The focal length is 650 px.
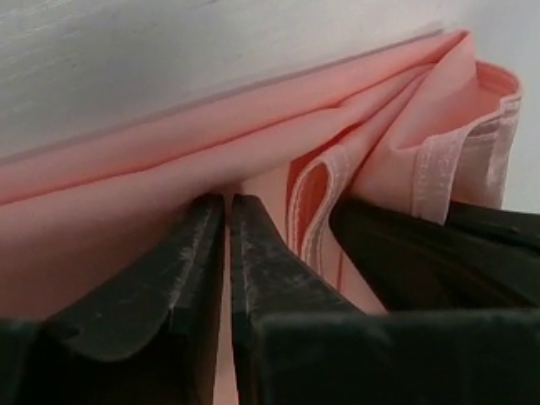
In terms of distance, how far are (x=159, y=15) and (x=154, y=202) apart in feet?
0.13

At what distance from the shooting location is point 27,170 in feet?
0.40

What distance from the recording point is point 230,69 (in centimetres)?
14.5

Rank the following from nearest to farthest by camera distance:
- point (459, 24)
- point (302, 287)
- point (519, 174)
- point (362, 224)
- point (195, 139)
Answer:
point (302, 287) < point (195, 139) < point (362, 224) < point (459, 24) < point (519, 174)

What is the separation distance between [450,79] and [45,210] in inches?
4.45

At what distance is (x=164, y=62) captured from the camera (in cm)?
13.3

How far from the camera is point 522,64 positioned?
22.3 centimetres

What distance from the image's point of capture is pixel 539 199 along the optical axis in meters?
0.27

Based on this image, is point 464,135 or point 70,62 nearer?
point 70,62

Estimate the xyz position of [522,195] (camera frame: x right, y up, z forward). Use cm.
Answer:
(9.9, 0.3, 25.9)

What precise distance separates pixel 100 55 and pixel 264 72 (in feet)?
0.14

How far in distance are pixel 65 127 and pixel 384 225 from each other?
80 mm

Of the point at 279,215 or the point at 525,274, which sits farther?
the point at 279,215

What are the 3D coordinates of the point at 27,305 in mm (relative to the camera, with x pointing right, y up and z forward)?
(-48, -20, 131)

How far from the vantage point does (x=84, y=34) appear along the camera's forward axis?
119 millimetres

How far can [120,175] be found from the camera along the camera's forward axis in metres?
0.13

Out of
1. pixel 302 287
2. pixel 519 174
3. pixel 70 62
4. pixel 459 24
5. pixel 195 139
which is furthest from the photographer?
pixel 519 174

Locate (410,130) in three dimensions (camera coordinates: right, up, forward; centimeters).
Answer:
(3.6, 1.9, 16.7)

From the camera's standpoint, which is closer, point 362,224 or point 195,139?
point 195,139

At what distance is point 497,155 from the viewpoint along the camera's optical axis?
6.56 inches

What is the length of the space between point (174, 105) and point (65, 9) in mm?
32

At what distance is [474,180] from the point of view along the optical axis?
0.17 metres

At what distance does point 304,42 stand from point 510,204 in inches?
5.39
